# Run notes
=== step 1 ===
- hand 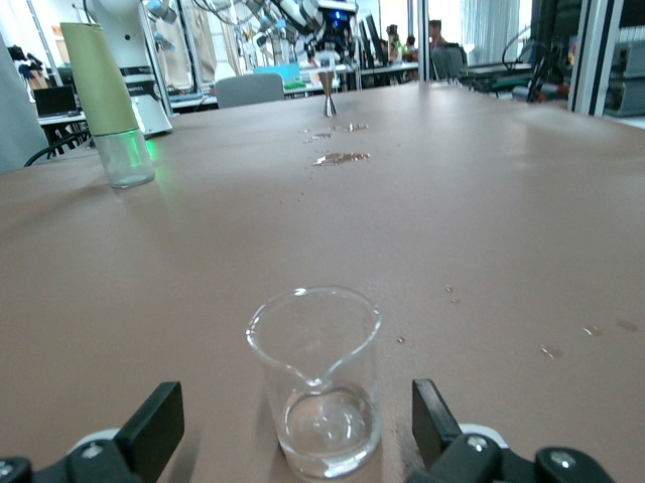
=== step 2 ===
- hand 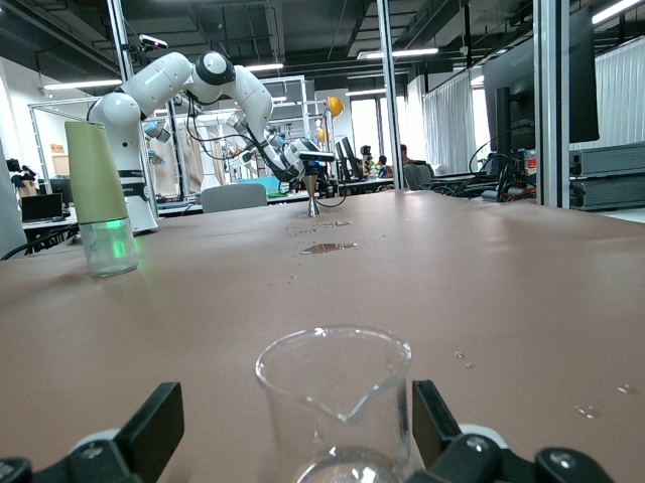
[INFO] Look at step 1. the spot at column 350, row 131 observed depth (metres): 0.835
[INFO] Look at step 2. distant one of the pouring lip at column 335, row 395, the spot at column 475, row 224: spot at column 475, row 224
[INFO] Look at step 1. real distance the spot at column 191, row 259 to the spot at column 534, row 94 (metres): 0.927
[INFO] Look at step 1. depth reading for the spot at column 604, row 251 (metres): 0.279
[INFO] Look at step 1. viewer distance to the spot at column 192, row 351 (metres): 0.233
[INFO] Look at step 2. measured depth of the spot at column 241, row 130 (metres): 1.257
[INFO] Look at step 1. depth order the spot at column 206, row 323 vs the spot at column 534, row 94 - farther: spot at column 534, row 94
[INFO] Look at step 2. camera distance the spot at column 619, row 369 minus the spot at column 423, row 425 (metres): 0.073
